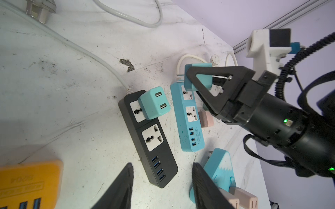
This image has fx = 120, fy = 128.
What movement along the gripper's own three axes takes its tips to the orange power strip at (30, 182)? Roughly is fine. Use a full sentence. To land the fingertips on the orange power strip at (30, 182), translate the gripper 133 millimetres to the left, 32 millimetres down and 12 millimetres forward.
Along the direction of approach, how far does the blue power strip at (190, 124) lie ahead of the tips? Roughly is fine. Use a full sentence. Depth-wise, along the approach, the blue power strip at (190, 124) lies in front of the fingers by 157 millimetres.
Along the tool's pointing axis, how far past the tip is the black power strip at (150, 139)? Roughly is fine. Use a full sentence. Counting only the direction the gripper points, the black power strip at (150, 139) is ahead of the jaw tips by 96 millimetres.
